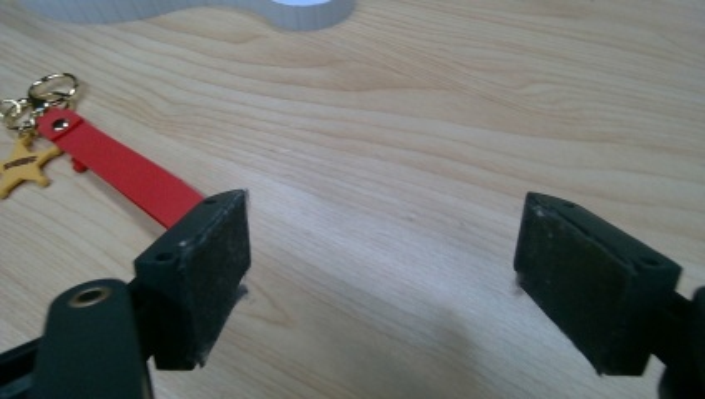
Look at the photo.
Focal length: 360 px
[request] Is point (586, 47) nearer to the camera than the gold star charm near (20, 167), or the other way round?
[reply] The gold star charm near (20, 167).
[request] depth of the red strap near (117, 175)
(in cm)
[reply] About 14.8 cm.
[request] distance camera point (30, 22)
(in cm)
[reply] About 22.0 cm.
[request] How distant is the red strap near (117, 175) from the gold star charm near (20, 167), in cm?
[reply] About 5.0 cm.
